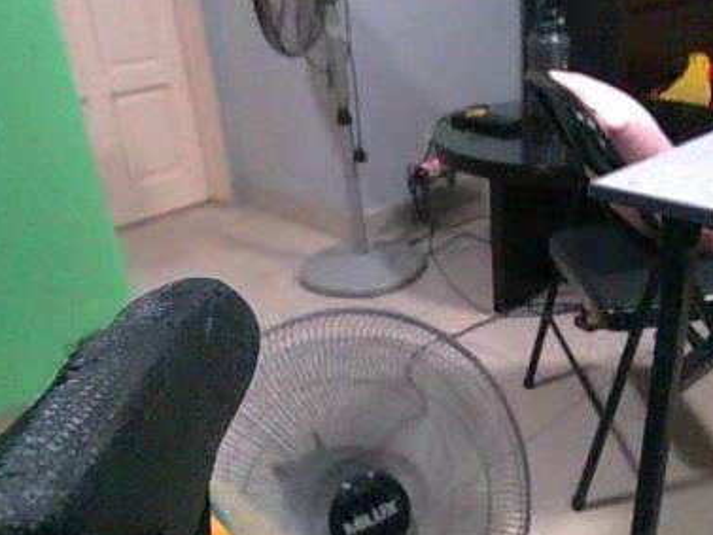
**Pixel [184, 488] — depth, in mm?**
81 mm

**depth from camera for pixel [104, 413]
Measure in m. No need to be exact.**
0.07 m

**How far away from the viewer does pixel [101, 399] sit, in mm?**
70 mm

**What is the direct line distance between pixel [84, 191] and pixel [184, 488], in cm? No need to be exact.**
38 cm

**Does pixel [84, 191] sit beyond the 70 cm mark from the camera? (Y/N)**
N

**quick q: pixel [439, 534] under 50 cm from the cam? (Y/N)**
N

